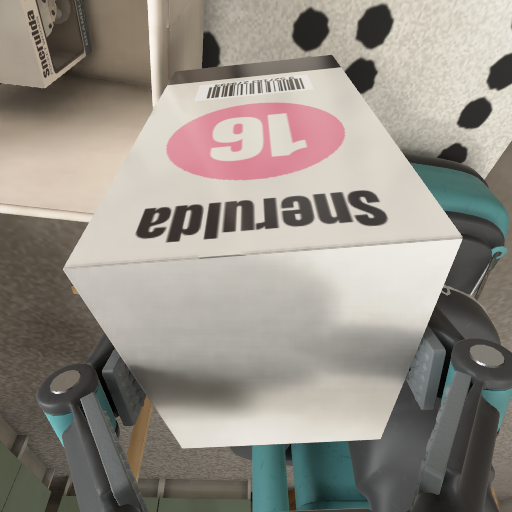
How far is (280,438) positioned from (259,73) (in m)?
0.168

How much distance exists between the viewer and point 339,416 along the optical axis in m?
0.129

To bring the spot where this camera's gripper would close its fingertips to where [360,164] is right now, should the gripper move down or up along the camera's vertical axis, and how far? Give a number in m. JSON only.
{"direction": "up", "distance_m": 0.047}

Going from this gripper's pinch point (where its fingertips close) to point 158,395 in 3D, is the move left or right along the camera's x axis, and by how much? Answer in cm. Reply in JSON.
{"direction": "left", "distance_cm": 3.8}

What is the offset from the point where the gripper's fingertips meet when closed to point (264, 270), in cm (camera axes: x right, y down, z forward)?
(-0.3, -1.8, -5.9)

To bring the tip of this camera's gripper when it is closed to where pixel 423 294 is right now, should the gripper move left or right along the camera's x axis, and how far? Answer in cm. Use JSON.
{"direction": "right", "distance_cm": 3.5}

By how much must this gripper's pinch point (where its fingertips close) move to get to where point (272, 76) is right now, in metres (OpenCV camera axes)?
(0.003, -0.107, 0.029)

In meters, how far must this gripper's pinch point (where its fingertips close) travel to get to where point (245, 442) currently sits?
0.059

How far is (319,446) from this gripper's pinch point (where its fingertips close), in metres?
0.545

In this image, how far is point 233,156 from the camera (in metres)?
0.106

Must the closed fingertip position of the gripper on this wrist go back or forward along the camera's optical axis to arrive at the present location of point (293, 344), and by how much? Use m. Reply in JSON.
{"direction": "back", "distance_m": 0.039}

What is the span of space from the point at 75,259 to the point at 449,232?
81 mm

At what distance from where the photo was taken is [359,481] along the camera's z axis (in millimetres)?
393

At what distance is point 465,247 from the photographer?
1.648ft

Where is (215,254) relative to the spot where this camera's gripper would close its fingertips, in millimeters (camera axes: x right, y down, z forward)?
(-14, -22, -61)

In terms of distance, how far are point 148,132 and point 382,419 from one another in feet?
0.456

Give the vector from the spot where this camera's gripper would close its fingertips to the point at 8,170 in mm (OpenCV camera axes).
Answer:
(-229, -98, 176)

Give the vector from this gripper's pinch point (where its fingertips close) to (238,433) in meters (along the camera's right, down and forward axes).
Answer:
(-0.012, 0.050, 0.004)

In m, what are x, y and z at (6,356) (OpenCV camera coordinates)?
(-0.749, 0.302, 1.032)

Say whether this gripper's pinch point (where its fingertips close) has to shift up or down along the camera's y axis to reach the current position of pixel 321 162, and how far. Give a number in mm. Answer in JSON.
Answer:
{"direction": "up", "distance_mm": 48}
